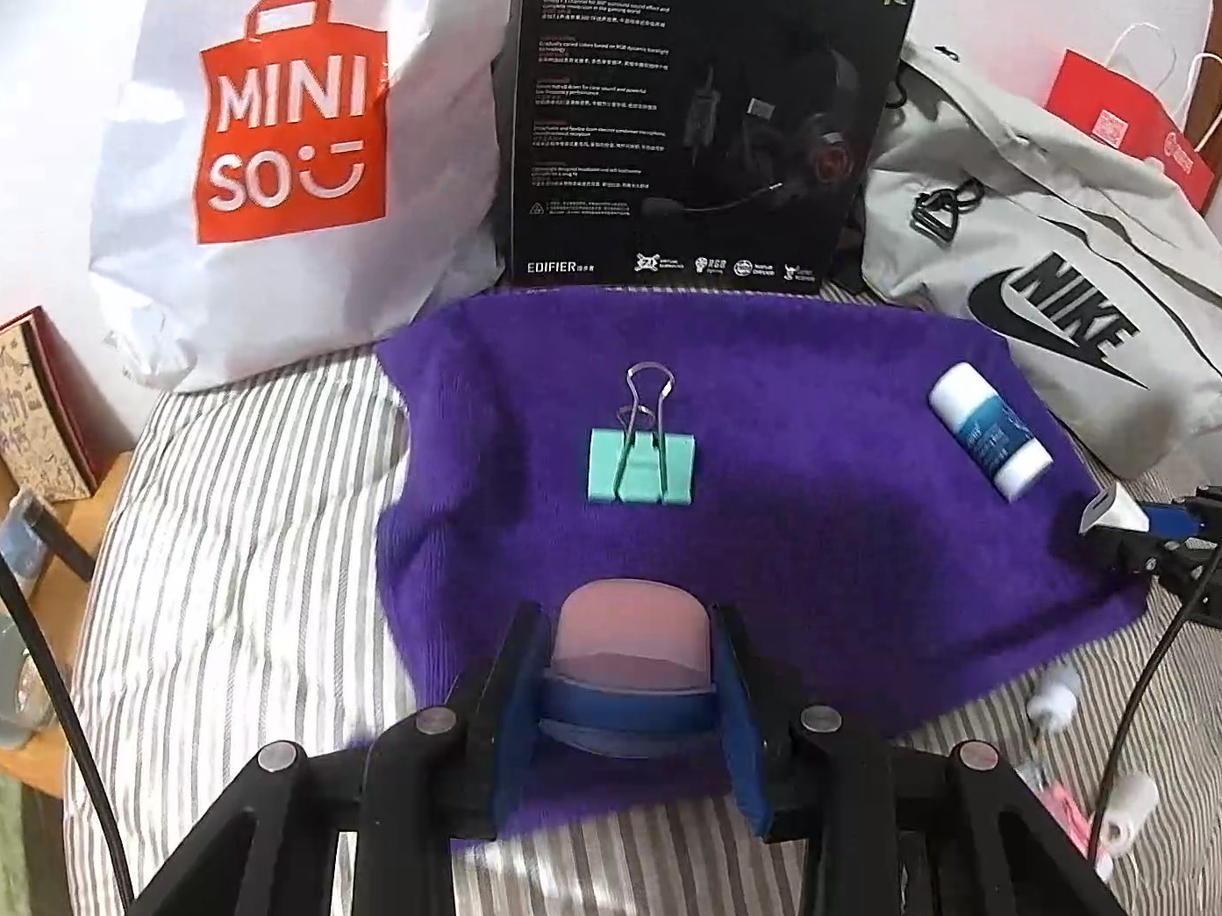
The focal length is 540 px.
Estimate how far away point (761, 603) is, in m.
0.195
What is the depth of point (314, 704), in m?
0.155
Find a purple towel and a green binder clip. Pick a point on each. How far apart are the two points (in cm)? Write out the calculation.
Purple towel: at (870, 558), depth ≈ 21.2 cm
Green binder clip: at (636, 467), depth ≈ 21.2 cm
Offset across the image ≈ 10.8 cm
Depth offset = 21.2 - 21.2 = 0.0 cm
Total distance = sqrt(offset across the image^2 + depth offset^2) = sqrt(10.8^2 + 0.0^2) = 10.8 cm
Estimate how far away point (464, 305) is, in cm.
23.3
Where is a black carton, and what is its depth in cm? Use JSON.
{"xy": [704, 70], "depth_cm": 21.3}
